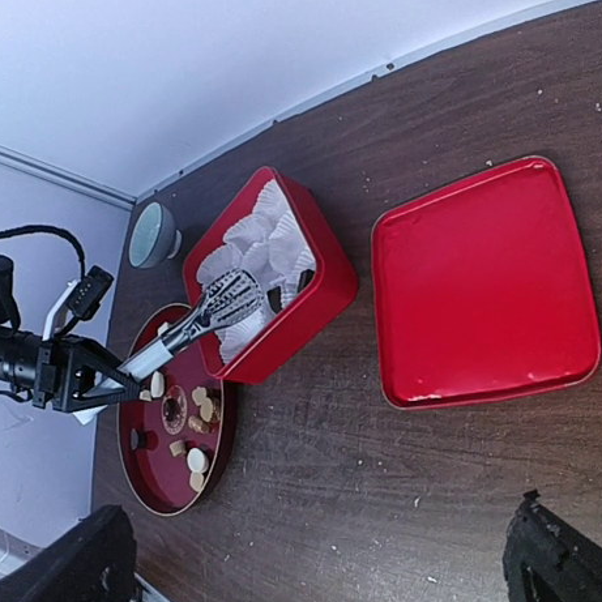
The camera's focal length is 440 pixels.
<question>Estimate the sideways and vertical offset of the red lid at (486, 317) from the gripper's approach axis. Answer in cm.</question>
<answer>To center the red lid at (486, 317) on the tool axis, the gripper moves 13.5cm to the right and 6.0cm down.</answer>
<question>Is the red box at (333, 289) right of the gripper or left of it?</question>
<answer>Should be right.</answer>
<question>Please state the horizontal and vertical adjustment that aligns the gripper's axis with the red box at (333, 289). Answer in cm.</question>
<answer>It's 1.7cm to the right and 6.9cm down in the gripper's frame.</answer>
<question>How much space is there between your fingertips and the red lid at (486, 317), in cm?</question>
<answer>Distance is 27.8cm.</answer>
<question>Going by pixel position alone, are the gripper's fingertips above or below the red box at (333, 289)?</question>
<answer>In the image, the gripper's fingertips are below the red box at (333, 289).</answer>
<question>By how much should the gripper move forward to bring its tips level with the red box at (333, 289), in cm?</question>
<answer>About 31.5cm, forward only.</answer>
